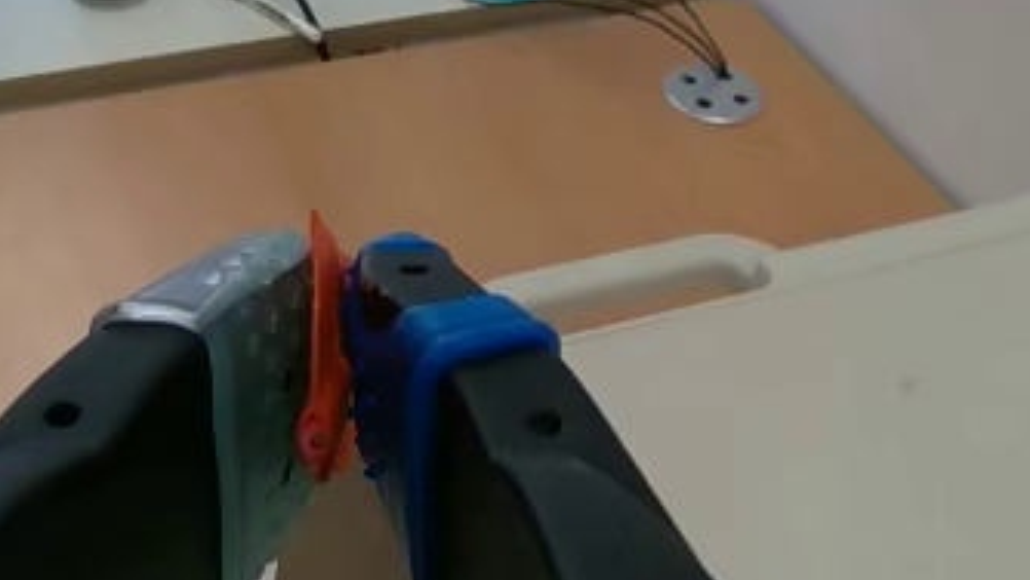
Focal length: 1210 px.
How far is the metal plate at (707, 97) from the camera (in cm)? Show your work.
Physical span ≈ 7.6 cm
Edges: (663, 86), (764, 103)
Span in the image = √((764 - 663)² + (103 - 86)²) = 102 px
Depth = focal length × physical span / span in the image = 1210 × 7.6 / 102 = 90.2 cm
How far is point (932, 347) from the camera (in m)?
0.431
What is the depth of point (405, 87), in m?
0.889
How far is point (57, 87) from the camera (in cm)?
87.0
